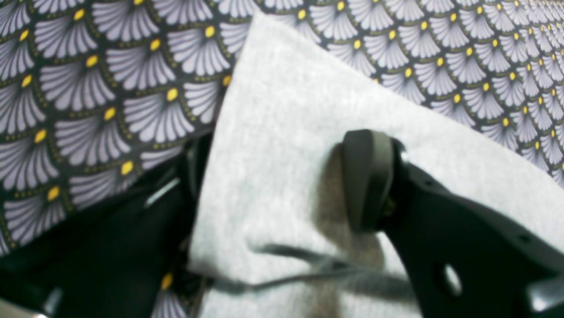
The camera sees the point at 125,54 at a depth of 10 centimetres.
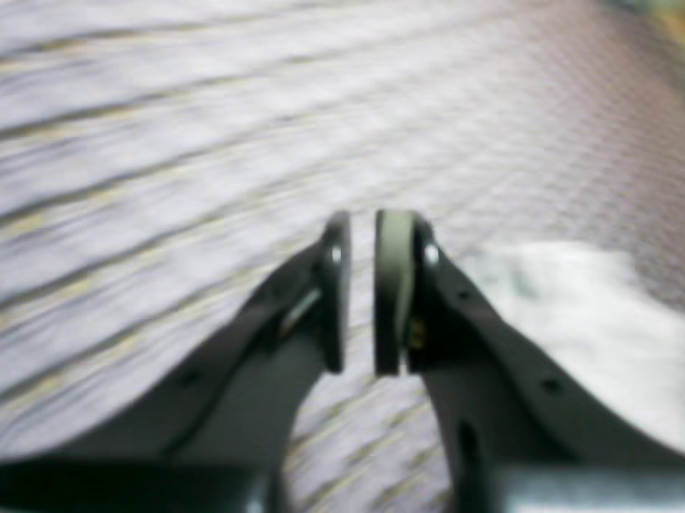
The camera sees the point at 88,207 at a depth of 16 centimetres.
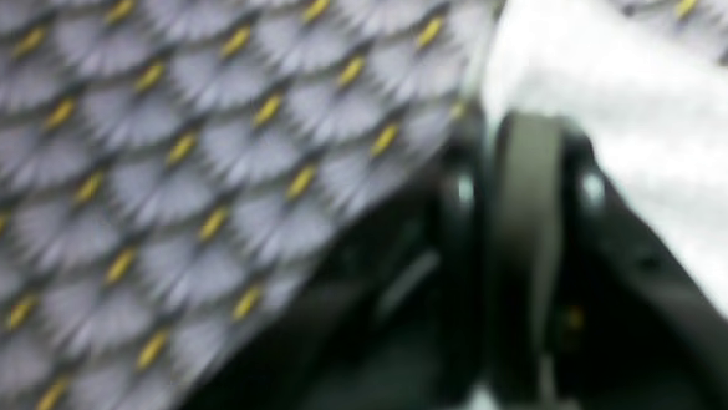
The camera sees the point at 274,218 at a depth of 21 centimetres.
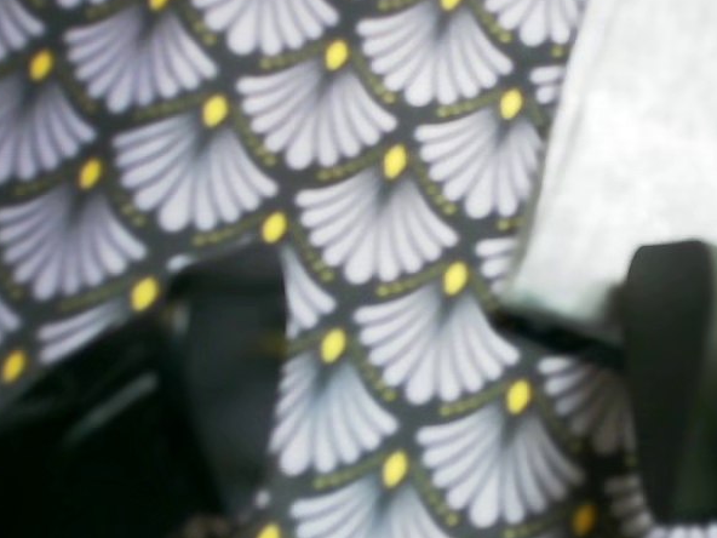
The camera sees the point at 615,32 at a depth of 14 centimetres.
